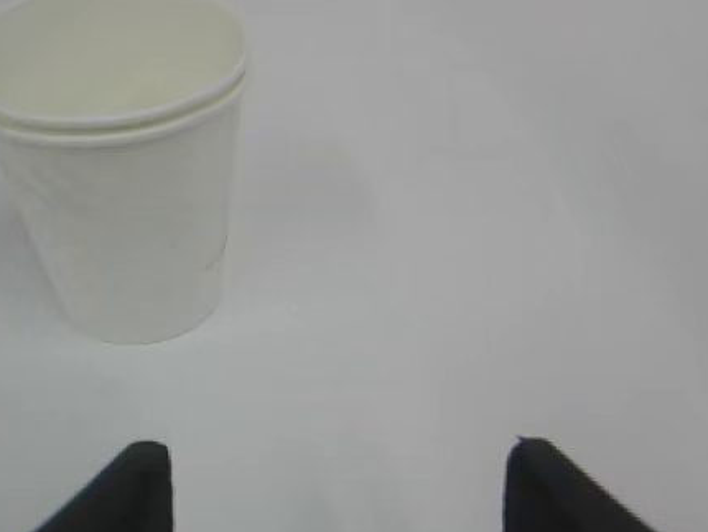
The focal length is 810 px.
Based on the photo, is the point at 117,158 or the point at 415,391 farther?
the point at 415,391

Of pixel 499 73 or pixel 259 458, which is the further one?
pixel 499 73

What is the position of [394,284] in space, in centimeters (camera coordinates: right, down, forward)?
(1.3, 0.6, 26.8)

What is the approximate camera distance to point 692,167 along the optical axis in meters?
0.330

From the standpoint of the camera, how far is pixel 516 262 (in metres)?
0.280

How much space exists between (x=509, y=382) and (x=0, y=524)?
14.2 cm

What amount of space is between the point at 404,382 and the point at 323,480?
0.135 ft

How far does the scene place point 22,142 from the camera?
0.184 meters

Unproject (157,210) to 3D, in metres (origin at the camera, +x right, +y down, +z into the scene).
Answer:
(-0.049, -0.014, 0.202)

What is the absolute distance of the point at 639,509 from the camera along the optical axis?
0.694ft

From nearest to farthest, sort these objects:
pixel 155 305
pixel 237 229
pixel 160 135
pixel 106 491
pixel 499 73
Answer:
pixel 106 491 → pixel 160 135 → pixel 155 305 → pixel 237 229 → pixel 499 73

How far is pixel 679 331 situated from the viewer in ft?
0.855

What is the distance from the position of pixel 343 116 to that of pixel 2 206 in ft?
0.455

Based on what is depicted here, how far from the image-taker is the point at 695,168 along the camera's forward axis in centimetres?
32.9

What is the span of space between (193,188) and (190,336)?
5.8 cm

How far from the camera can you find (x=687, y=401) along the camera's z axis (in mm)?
240

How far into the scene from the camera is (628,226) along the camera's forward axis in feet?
0.979

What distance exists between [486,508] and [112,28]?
16.5 centimetres

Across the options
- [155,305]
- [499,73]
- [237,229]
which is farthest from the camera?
[499,73]

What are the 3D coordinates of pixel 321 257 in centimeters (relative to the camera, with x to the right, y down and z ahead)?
(-1.1, -0.3, 27.5)

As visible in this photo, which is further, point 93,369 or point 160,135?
point 93,369

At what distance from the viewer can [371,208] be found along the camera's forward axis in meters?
0.296

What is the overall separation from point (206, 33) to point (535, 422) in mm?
142
